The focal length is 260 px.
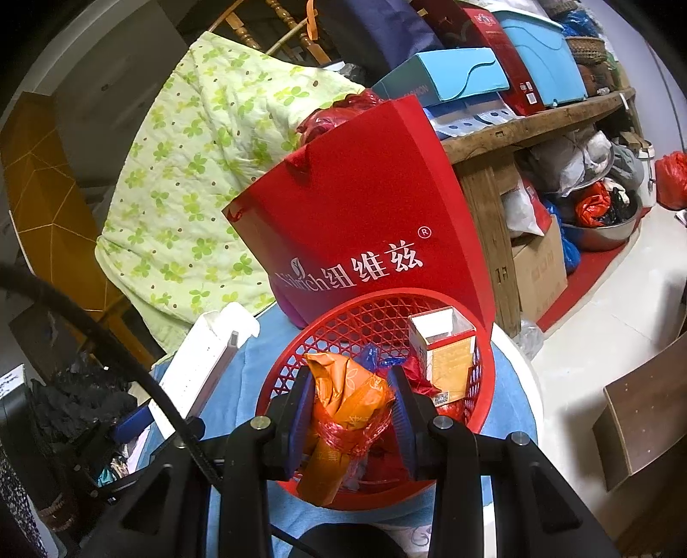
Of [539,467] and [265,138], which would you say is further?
[265,138]

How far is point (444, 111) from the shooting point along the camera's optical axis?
1.294 ft

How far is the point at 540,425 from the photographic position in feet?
0.838

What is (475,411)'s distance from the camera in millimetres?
157

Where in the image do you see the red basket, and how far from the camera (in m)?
(338, 326), 0.338 m

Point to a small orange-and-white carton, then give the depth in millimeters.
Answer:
[446, 348], 202 millimeters

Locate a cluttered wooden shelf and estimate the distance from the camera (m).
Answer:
(523, 128), 0.379 m

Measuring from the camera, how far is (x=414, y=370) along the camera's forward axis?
0.734 ft

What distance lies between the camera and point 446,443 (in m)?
0.069

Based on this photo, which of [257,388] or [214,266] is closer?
[257,388]

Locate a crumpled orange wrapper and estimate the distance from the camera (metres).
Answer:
[348,412], 0.108 metres

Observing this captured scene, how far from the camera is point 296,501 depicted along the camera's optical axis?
0.273 m

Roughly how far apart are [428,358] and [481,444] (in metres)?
0.135

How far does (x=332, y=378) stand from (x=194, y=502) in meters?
0.081

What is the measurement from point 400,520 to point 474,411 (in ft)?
0.606

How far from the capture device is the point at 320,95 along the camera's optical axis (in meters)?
0.517

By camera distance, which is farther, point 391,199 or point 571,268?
point 571,268

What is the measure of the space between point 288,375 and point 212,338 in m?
0.156

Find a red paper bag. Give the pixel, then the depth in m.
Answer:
(365,231), 0.271 m

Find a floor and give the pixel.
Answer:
(601, 317)

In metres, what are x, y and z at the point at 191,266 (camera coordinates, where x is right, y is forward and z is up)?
(-0.721, 1.052, 0.165)

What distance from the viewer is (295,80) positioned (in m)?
0.546

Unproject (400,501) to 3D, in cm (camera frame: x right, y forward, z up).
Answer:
(3.4, 13.4, -13.0)
